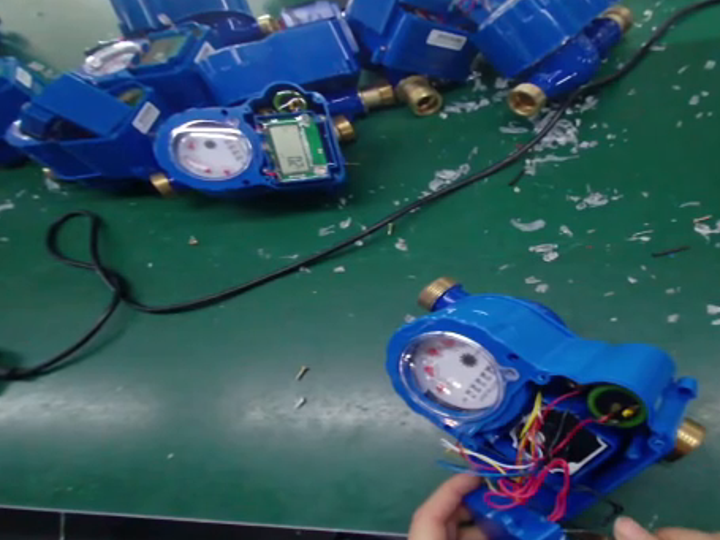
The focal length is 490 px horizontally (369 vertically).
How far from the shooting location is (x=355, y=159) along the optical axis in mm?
499

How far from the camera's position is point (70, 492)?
0.387 metres

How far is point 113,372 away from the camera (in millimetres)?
442

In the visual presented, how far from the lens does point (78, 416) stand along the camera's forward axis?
428 mm

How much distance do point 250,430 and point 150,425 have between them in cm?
8.6

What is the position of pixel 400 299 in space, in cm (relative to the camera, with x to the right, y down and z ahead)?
(3.2, 3.1, 38.4)

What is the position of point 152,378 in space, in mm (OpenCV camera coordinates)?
(-162, 116, 423)

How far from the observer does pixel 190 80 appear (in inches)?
21.15

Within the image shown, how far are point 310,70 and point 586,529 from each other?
1.610ft

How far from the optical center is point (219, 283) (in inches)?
18.24

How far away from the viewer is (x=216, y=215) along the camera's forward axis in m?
0.516

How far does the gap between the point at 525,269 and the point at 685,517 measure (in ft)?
0.741

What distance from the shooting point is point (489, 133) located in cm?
45.7

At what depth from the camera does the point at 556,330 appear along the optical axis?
242mm

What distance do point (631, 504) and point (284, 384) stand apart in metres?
0.251

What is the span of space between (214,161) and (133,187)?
19.4 centimetres

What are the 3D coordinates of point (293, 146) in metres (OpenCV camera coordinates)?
(-0.050, -0.130, 0.420)
